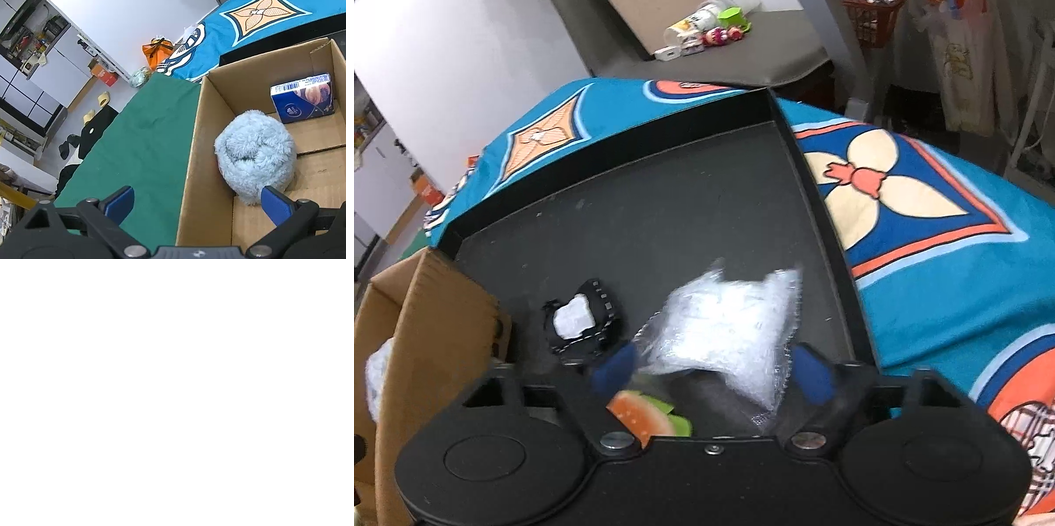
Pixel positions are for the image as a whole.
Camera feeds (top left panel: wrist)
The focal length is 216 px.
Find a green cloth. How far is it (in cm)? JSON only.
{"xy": [144, 140], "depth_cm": 40.5}
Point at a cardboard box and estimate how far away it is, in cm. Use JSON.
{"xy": [345, 106], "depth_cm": 17.2}
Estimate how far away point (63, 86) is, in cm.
203.0
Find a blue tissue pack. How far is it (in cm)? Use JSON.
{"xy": [302, 101], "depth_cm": 20.4}
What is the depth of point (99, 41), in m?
1.121
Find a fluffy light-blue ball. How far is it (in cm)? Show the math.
Position in the image: (254, 161)
Edges: (224, 180), (288, 132)
Apparent size = √((288 − 224)² + (180 − 132)²) = 80 px
Physical size ≈ 7.0 cm
Distance = focal length × physical size / apparent size = 216 × 7.0 / 80 = 18.9 cm
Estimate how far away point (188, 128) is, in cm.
35.2
